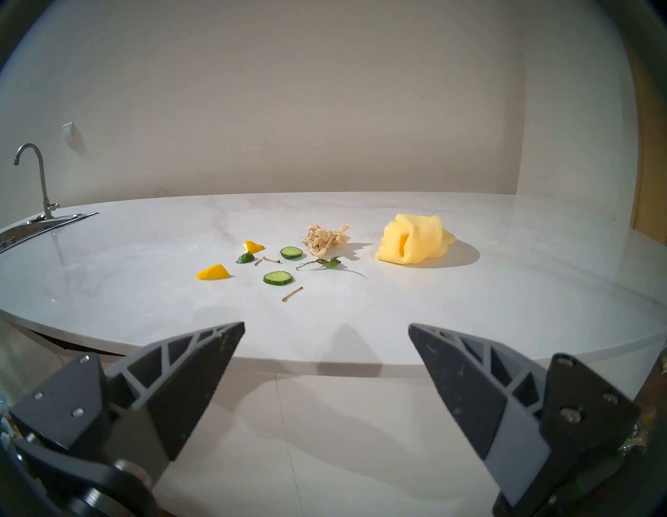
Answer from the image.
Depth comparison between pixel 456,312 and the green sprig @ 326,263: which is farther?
green sprig @ 326,263
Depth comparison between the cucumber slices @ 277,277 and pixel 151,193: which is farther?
pixel 151,193
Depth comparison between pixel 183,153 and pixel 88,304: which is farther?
pixel 183,153
